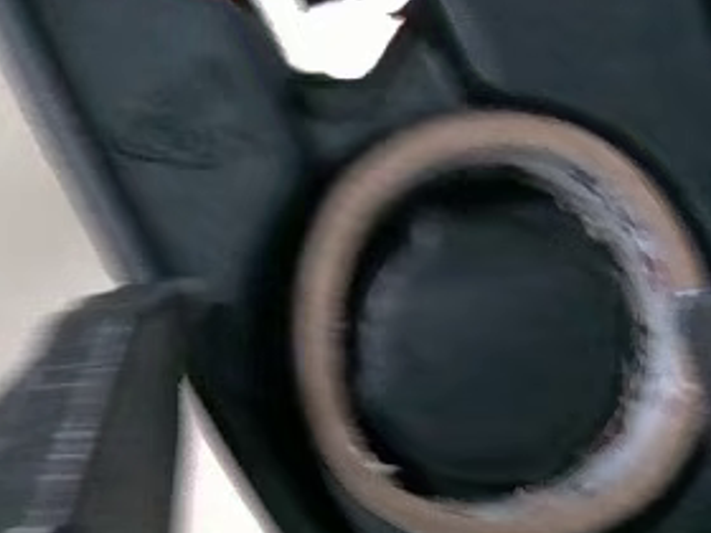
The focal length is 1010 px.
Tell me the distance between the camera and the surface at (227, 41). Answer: The surface at (227, 41) sits about 0.121 metres away.
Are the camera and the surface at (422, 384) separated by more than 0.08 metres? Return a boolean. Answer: true
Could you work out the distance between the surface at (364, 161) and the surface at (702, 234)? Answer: Straight line: 0.042 metres.
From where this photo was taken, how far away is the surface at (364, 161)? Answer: About 0.120 metres from the camera.
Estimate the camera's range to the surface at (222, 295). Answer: It's roughly 0.116 metres from the lens.
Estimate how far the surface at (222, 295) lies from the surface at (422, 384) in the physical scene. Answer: Straight line: 0.026 metres.
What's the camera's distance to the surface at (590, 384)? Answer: Estimated at 0.119 metres.
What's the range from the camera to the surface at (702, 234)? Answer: Looks like 0.121 metres.
